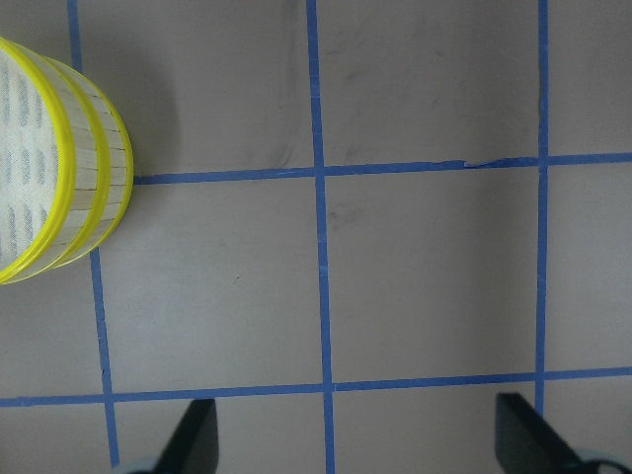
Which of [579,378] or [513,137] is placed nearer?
[513,137]

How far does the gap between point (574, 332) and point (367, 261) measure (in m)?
0.243

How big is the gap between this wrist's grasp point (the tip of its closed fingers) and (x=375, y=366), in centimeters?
35.8

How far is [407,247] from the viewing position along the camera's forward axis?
1.601 ft

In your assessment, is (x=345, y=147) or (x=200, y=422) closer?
(x=200, y=422)

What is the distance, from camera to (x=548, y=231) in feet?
1.600

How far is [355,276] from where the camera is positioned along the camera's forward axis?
0.491 metres

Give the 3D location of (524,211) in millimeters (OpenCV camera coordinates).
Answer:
(216, -24, 485)

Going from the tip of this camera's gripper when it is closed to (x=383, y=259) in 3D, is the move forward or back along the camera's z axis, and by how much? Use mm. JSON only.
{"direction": "forward", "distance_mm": 330}

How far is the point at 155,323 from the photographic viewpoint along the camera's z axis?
0.495 meters

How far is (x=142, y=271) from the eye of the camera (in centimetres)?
48.8

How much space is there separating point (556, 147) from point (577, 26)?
0.123 meters

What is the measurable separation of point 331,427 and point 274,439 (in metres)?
0.066

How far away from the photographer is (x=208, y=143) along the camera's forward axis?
47.2 centimetres

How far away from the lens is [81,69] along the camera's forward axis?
1.515 ft

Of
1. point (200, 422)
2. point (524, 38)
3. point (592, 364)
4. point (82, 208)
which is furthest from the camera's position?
point (592, 364)

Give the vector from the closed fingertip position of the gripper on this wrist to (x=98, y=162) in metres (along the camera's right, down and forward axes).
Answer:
(-0.205, -0.122, 0.236)

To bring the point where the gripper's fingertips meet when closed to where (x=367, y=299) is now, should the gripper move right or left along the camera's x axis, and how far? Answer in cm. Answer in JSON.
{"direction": "right", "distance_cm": 3.9}

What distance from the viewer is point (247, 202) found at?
18.91 inches

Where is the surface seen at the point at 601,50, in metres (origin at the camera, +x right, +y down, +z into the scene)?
(0.287, -0.188, 0.466)

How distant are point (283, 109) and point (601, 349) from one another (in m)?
0.435

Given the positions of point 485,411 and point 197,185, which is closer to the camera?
point 197,185

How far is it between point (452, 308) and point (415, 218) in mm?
107

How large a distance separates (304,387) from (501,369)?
219 mm

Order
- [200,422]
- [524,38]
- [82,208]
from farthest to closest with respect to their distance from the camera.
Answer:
[524,38], [82,208], [200,422]

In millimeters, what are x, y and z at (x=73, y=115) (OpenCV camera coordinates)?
(-203, -97, 372)

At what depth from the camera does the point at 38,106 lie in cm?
37.4
